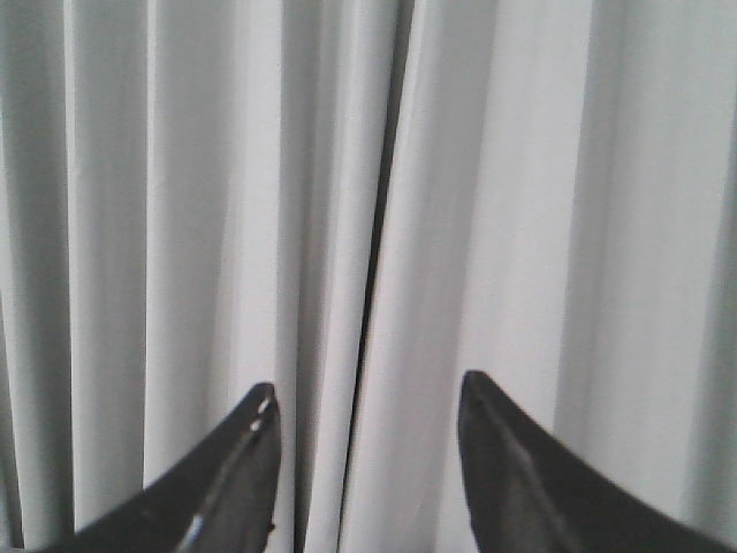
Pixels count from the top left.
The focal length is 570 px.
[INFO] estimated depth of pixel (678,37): 606 mm.
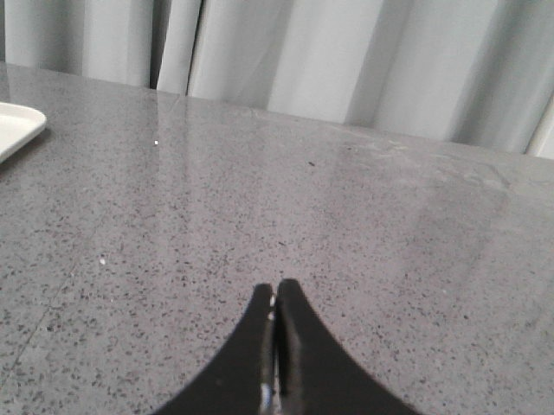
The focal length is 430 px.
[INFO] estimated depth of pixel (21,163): 333 mm.
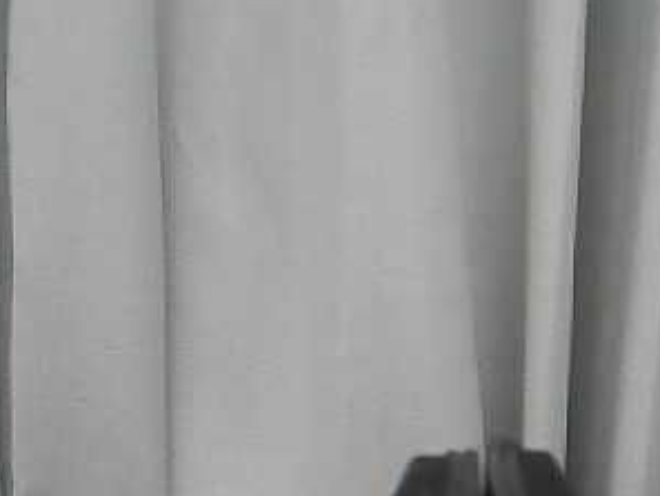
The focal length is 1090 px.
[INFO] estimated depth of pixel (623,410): 664 mm.
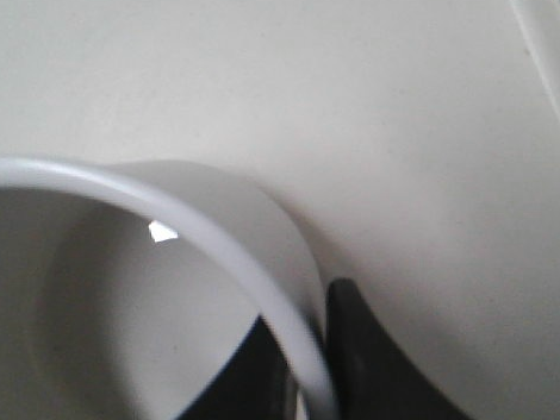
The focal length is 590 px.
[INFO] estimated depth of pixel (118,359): 178 mm.
